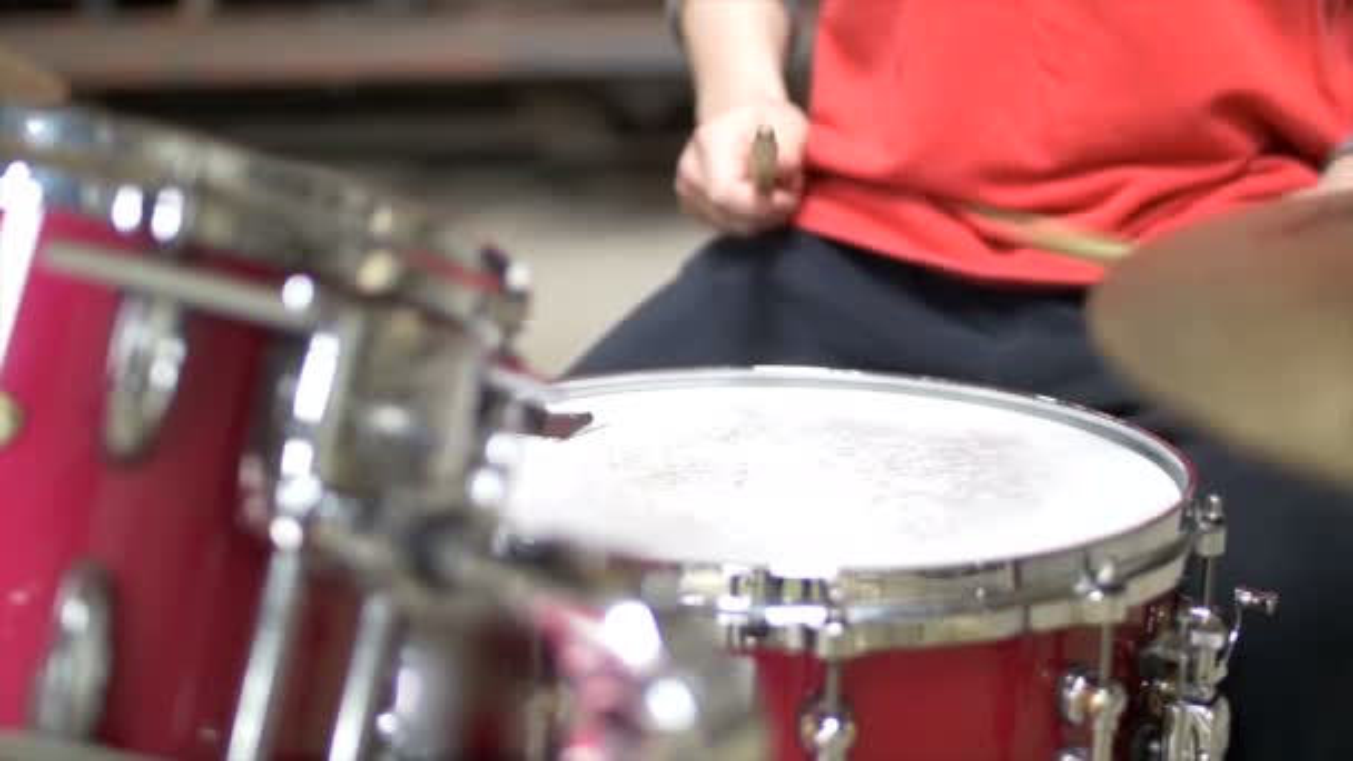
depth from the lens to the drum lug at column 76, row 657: 1.18 metres
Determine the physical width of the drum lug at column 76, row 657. 0.03 metres
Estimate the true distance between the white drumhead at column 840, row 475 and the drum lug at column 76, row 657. 0.45 metres
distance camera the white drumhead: 1.46 metres
